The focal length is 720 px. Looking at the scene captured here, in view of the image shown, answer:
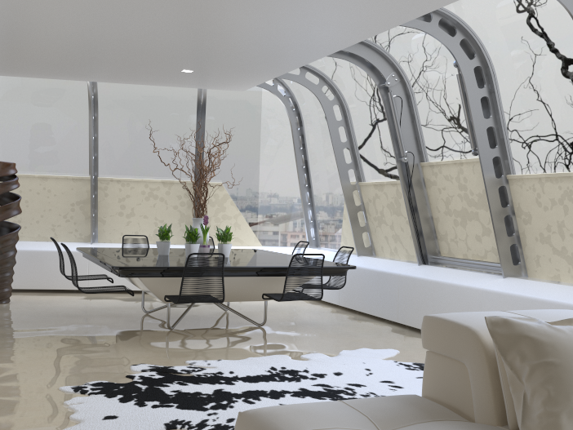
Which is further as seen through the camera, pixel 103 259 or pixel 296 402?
pixel 103 259

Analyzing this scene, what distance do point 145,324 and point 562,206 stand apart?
4.59 metres

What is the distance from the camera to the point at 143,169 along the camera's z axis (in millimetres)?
11121

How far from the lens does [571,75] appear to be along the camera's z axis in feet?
19.6

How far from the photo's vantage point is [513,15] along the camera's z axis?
620 centimetres

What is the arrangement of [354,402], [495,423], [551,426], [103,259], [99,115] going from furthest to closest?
[99,115]
[103,259]
[354,402]
[495,423]
[551,426]

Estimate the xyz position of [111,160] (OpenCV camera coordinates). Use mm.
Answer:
(-2623, -821, 11021)

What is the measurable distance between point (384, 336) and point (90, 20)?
4.27 meters

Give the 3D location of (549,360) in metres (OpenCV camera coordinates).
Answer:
(0.98, 0.54, 2.66)

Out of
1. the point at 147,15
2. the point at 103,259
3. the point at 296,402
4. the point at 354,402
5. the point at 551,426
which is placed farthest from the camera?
the point at 103,259

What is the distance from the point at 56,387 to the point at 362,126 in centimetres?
553

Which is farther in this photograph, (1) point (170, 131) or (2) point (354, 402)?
(1) point (170, 131)

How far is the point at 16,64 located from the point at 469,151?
5.24 metres

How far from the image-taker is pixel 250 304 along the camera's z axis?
1004 centimetres

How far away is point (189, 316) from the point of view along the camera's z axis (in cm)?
883

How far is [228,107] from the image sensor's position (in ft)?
36.0

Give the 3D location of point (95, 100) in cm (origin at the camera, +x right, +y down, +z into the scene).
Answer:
(-278, -166, 1068)

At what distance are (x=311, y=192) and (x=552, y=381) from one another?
8.93 meters

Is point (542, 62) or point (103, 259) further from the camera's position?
point (103, 259)

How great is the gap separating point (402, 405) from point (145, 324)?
215 inches

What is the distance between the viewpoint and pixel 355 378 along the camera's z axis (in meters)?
5.69

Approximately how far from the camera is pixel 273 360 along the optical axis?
20.7 ft

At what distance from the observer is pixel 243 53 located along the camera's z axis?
7405 millimetres
